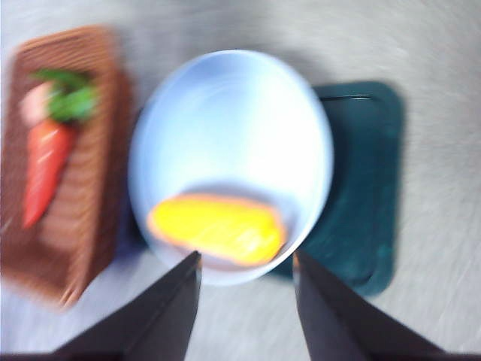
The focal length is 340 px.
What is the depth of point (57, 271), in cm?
38.1
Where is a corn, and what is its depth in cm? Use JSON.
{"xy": [237, 229], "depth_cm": 25.2}
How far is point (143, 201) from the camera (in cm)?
33.5
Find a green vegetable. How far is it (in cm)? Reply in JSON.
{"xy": [72, 101], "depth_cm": 37.5}
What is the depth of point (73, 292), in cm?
32.7
